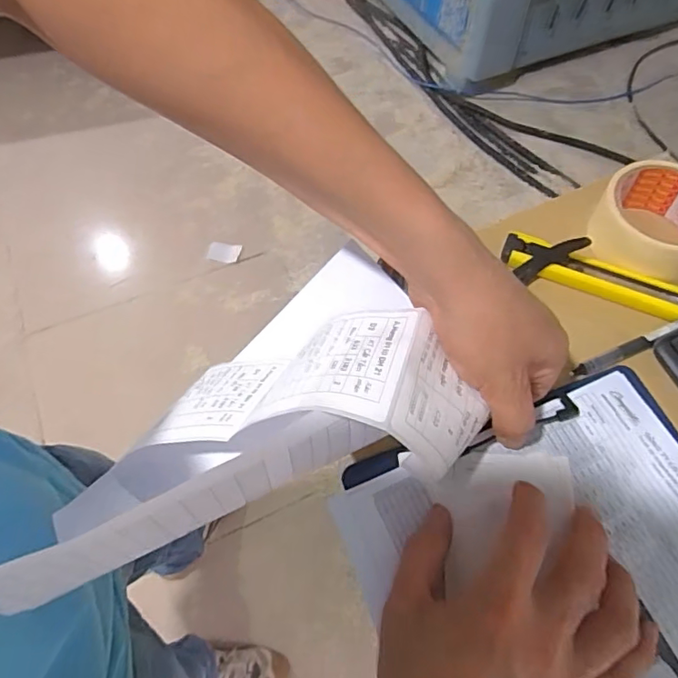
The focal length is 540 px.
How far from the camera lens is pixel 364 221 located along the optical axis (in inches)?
10.73

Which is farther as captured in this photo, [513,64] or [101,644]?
[513,64]

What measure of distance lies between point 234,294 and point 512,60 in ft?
4.85

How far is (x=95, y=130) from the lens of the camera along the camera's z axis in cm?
213.5

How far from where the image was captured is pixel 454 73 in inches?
83.63

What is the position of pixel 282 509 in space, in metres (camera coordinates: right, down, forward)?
(-0.142, 0.428, 1.387)

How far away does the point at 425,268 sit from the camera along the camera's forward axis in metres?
0.27

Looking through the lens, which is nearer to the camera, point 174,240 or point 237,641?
point 237,641

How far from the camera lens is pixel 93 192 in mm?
2036

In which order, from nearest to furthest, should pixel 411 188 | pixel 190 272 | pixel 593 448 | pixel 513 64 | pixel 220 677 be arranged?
1. pixel 411 188
2. pixel 593 448
3. pixel 220 677
4. pixel 190 272
5. pixel 513 64

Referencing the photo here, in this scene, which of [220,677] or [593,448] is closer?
[593,448]

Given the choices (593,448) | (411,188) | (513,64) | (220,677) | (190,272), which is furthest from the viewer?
(513,64)

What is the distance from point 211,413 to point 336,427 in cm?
10.1

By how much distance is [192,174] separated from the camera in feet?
6.59

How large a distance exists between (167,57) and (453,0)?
208.2 centimetres

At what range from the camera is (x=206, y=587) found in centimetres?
128.3

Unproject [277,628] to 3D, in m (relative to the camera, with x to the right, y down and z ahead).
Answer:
(-0.134, 0.638, 1.225)

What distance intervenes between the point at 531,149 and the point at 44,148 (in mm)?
1880

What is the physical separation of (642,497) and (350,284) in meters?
0.23

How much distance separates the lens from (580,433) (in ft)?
1.17

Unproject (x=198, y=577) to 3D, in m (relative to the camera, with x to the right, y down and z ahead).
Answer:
(-0.327, 0.556, 1.298)

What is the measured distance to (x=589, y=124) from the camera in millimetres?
2056

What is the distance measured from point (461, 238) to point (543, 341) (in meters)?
0.07
